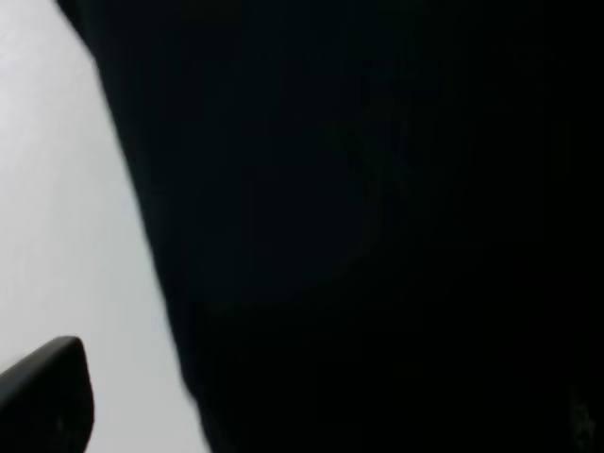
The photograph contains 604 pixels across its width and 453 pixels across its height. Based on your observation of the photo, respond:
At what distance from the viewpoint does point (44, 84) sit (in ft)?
0.470

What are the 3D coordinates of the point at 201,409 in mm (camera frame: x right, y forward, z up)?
(-31, 179, -57)

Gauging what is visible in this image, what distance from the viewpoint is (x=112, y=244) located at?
15.8cm

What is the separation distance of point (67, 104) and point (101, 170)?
1.8 cm

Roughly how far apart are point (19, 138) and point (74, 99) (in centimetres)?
1.7

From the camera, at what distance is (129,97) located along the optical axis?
0.148 m

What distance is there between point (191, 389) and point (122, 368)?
0.022 m

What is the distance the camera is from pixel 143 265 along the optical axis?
16.2 centimetres

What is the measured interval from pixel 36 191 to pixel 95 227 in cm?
1.7

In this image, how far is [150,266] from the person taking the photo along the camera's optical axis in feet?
0.534

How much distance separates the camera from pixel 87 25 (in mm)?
141

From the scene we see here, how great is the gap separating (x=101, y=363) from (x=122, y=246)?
0.037 meters

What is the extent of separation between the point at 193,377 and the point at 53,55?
3.88 inches

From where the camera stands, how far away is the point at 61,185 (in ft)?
0.497

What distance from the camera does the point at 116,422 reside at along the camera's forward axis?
0.578 ft

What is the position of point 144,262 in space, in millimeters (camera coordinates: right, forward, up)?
(-44, 162, -11)

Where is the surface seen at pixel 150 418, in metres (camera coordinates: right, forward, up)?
(-0.046, 0.177, -0.060)

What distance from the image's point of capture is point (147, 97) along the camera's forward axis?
0.149 meters
